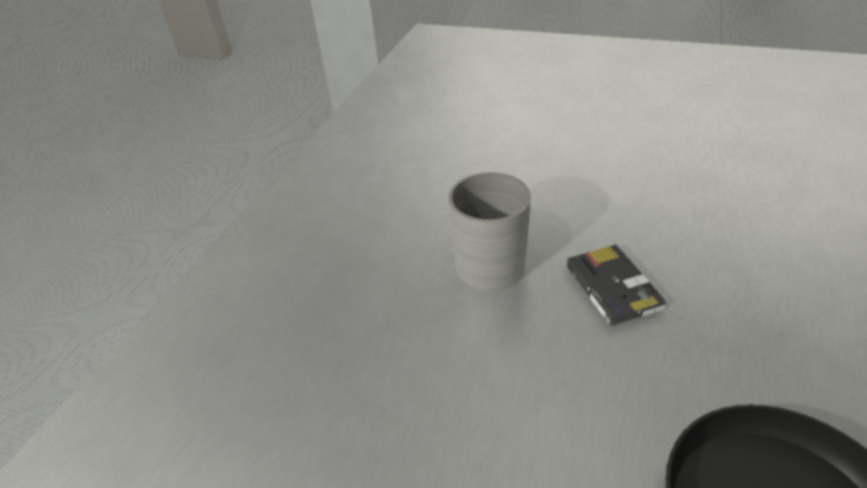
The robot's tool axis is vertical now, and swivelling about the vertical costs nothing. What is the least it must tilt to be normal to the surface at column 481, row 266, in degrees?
Roughly 87 deg

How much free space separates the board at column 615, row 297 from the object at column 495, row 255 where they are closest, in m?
Roughly 0.04 m

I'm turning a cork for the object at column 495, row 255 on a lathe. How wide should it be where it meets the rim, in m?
Roughly 0.06 m

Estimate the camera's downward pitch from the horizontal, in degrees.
Roughly 41 deg

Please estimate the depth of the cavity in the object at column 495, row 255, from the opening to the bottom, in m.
Roughly 0.08 m

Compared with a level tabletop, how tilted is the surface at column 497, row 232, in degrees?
Roughly 89 deg

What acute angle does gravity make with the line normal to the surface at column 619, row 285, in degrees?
Roughly 0 deg

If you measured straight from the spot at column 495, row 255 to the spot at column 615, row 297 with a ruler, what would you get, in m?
Roughly 0.10 m

